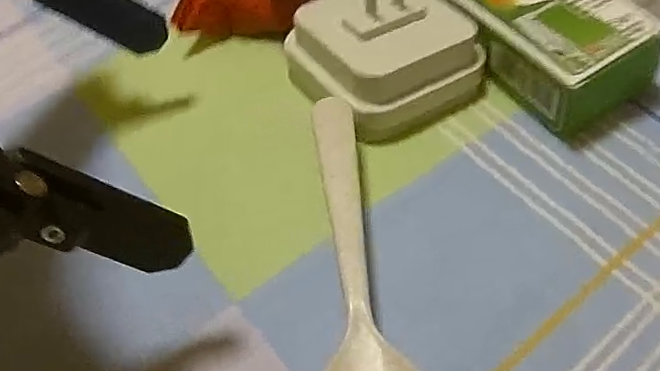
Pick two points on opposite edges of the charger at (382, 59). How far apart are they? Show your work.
Physical span ≈ 7.0 cm
Edge pixels: (299, 87), (477, 28)
Span in the image = √((477 − 299)² + (87 − 28)²) = 188 px
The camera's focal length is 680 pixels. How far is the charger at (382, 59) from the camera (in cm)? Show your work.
Distance = focal length × physical span ÷ span in the image = 680 × 7.0 ÷ 188 = 25.3 cm
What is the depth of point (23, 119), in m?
0.26
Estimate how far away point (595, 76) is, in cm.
22.5
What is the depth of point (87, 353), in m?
0.19
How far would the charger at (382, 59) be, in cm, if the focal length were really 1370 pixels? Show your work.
Distance = focal length × physical span ÷ span in the image = 1370 × 7.0 ÷ 188 = 51.0 cm
